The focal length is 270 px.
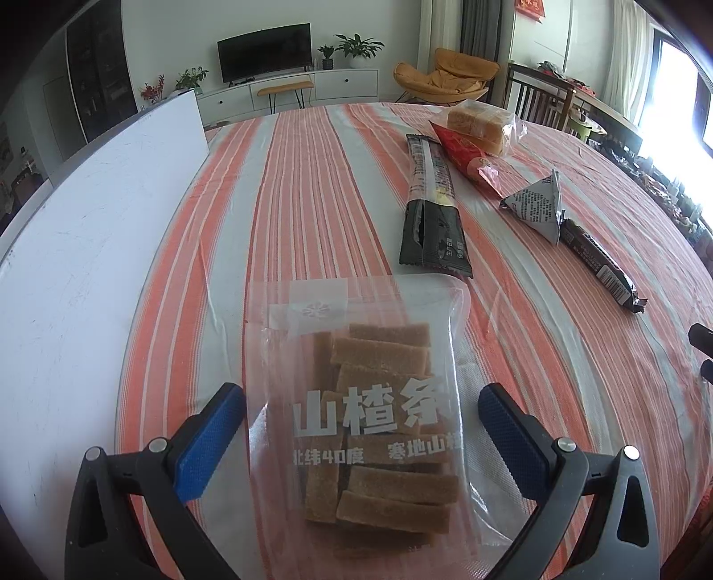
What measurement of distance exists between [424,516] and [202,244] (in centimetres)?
20.2

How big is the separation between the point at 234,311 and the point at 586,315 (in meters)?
0.218

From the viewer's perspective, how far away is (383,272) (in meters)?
0.154

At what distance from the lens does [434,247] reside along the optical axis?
155 mm

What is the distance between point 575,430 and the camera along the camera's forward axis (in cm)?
9.6

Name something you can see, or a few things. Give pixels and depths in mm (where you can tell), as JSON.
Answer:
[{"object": "dark chocolate bar", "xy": [600, 268]}, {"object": "white board", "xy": [80, 250]}, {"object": "striped tablecloth", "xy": [312, 188], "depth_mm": 210}, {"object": "red packet", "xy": [468, 154], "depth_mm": 213}, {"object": "orange chair", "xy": [450, 76]}, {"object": "grey triangular packet", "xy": [537, 208], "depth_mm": 171}]

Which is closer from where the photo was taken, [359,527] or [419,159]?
[359,527]

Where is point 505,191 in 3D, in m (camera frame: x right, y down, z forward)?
(0.138, -0.110, 0.221)

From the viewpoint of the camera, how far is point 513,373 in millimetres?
117

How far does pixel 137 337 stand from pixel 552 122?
2.346 meters

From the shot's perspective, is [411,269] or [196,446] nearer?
[196,446]

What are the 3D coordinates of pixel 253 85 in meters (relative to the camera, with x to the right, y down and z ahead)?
(-0.970, -1.995, 1.736)

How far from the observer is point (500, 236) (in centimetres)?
17.8

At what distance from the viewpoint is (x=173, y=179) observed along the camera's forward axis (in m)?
0.193

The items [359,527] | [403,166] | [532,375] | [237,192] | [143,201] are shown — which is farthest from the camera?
[403,166]

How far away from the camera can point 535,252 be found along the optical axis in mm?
170

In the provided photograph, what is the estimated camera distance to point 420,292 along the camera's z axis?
0.146m

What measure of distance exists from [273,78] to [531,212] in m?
2.686
